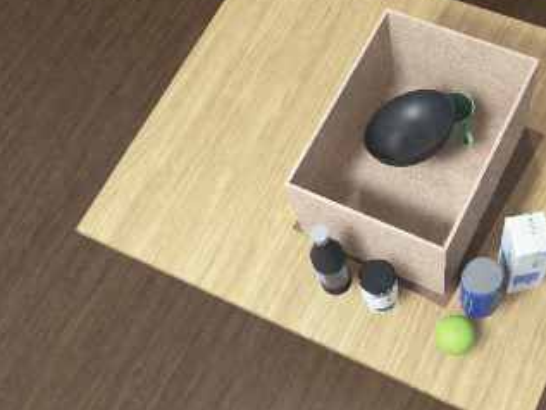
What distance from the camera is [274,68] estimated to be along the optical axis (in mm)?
1678

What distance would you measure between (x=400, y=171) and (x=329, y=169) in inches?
6.04

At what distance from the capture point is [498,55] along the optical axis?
1.35m

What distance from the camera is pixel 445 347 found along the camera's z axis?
1.29m

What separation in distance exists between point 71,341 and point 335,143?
4.442ft

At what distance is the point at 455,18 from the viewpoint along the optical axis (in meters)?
1.64

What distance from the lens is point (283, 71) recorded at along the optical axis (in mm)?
1670

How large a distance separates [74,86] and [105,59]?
0.15 meters

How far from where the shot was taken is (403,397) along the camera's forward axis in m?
2.14

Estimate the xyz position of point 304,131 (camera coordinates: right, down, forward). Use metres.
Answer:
(0.066, -0.153, 1.595)

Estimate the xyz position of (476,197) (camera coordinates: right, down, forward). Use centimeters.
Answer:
(34.5, -1.4, 126.1)

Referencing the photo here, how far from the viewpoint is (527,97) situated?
135.9cm

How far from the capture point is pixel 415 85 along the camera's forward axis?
157.7 cm

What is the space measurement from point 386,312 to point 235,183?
1.380 ft

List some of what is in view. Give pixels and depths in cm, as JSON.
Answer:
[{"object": "bowl", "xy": [410, 128], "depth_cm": 148.7}, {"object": "jar", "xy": [481, 286], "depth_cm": 123.3}, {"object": "can", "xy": [379, 285], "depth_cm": 129.1}, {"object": "box", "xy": [526, 252], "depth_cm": 119.0}]

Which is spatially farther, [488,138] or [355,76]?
[488,138]
